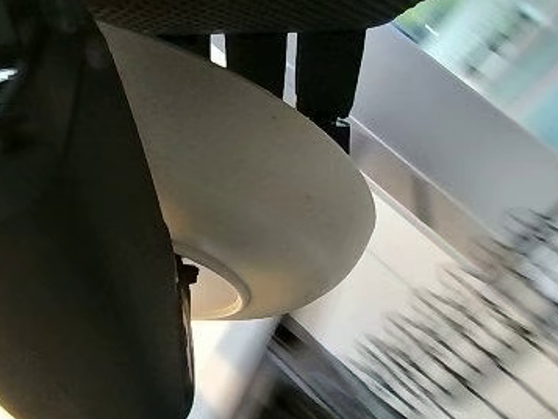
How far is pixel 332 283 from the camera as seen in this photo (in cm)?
12.7

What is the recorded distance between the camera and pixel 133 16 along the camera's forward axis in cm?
6.8

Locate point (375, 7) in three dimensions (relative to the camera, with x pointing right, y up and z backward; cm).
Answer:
(1.3, 2.8, -7.0)

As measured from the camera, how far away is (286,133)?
0.300ft

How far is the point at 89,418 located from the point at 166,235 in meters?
0.028

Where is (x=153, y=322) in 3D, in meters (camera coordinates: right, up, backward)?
(-0.018, -0.016, -0.066)

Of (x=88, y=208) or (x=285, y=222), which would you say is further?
(x=285, y=222)

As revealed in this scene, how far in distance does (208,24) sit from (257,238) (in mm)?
47

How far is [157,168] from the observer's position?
9.1cm

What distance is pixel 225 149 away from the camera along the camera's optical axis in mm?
90

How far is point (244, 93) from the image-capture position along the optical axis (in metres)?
0.088

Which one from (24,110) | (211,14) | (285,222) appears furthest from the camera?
(285,222)

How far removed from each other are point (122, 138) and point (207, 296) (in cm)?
7.6

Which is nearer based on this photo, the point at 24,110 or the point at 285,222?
the point at 24,110

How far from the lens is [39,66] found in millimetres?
44

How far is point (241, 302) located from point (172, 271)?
2.22 inches

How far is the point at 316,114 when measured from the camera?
151mm

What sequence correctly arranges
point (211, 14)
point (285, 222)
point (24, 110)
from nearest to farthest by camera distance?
point (24, 110), point (211, 14), point (285, 222)

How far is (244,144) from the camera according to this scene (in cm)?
9.0

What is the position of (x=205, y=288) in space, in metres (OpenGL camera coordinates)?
(-0.019, -0.020, -0.118)

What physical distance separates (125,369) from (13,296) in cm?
2.1

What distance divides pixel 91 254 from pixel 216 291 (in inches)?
2.73
